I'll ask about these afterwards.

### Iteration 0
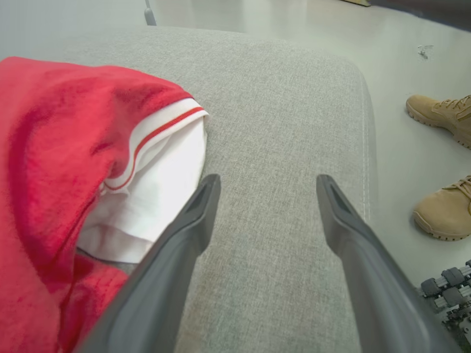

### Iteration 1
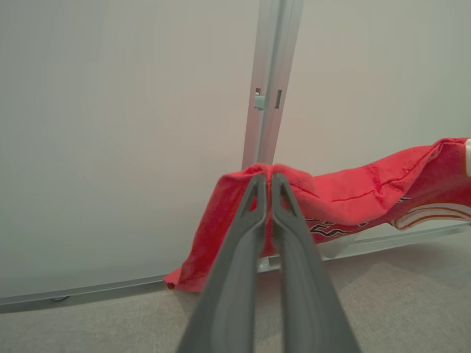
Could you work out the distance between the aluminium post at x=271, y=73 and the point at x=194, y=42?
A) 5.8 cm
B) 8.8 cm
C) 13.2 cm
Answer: C
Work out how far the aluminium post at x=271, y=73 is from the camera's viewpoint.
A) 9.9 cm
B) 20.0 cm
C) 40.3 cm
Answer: C
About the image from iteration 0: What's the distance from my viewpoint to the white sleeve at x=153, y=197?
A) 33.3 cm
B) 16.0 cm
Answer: B
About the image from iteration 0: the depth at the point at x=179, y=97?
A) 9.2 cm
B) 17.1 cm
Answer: B
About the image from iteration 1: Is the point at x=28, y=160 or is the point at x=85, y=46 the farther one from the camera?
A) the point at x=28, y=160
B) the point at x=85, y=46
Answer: A
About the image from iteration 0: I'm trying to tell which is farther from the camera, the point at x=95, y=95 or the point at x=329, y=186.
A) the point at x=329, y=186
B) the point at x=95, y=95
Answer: B
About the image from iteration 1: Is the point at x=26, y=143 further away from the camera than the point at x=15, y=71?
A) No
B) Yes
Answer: B
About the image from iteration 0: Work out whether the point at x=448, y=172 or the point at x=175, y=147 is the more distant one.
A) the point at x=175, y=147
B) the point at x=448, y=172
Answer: B
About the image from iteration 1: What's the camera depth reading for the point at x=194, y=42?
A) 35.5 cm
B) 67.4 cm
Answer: A
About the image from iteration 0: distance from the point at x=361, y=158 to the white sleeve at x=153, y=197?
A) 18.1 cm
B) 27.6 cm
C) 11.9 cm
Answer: A
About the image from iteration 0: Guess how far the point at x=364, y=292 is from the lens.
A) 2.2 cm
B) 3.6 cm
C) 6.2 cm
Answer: C
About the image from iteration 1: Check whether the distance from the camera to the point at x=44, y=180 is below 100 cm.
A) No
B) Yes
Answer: B
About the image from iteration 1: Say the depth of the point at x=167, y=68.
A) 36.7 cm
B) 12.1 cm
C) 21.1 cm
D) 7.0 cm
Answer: A
